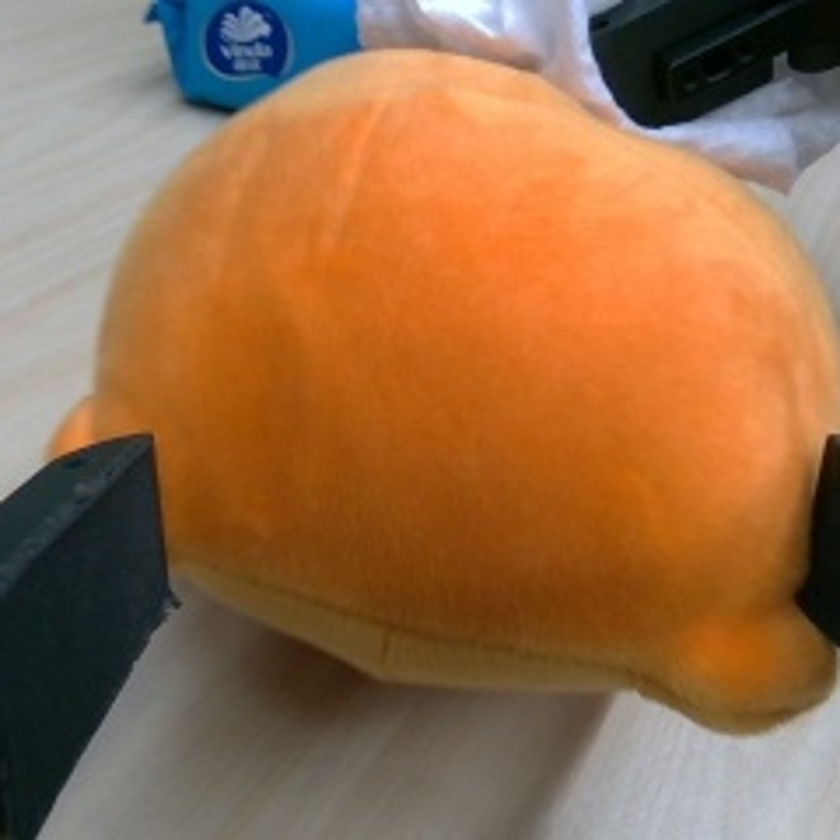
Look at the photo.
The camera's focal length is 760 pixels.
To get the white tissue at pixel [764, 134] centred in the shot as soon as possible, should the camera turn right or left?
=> right
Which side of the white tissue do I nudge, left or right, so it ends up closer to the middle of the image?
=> right
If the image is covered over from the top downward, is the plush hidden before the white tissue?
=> no
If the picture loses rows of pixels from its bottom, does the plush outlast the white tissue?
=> no
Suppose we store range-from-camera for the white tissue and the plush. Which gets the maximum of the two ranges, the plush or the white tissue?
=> the white tissue
